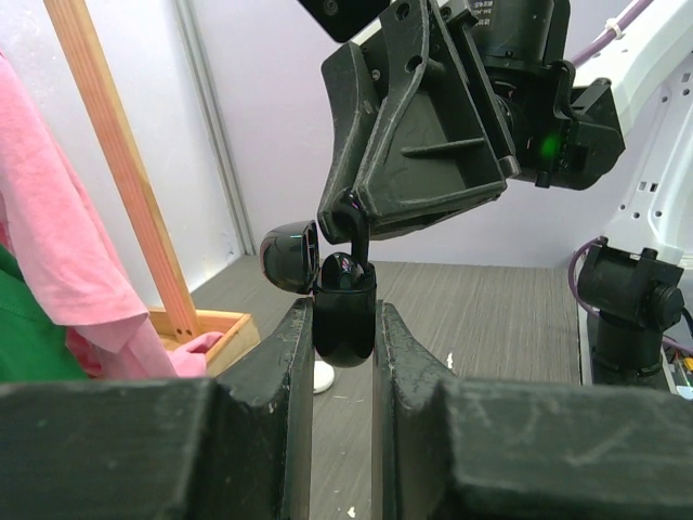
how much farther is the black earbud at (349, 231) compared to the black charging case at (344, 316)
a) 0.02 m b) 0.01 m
a
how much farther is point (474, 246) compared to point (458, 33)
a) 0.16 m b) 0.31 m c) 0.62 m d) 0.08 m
c
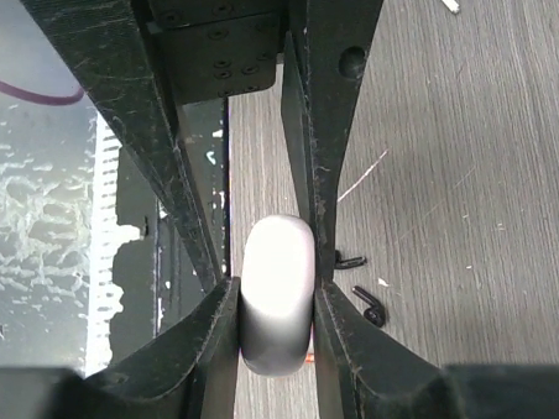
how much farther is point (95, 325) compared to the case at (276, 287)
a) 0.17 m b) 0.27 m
b
